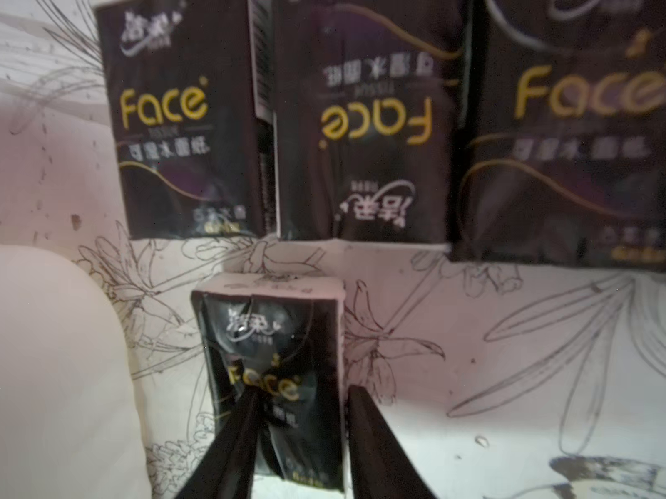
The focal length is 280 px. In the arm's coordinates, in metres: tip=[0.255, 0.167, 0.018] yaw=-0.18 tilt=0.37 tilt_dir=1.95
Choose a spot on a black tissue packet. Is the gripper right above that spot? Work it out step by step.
Black tissue packet: pixel (270, 337)
Going straight down, the gripper lands at: (306, 404)
Error right in the image ~ -0.009 m
Error up in the image ~ 0.027 m
Image right, in the arm's axes = (cos(yaw), sin(yaw)) = (cos(-0.18), sin(-0.18)) = (0.984, -0.179)
Image up, in the arm's axes = (-sin(yaw), cos(yaw)) = (0.179, 0.984)
Move = error right * image right + error up * image up = -0.009 * (0.984, -0.179) + 0.027 * (0.179, 0.984) = (-0.004, 0.028) m
New position = tip + move = (0.255, 0.167) + (-0.004, 0.028) = (0.251, 0.195) m
Length of the move = sqrt((-0.004)**2 + 0.028**2) = 0.028 m
Lined up (within 0.02 m)? 0.028 >= 0.02, so no
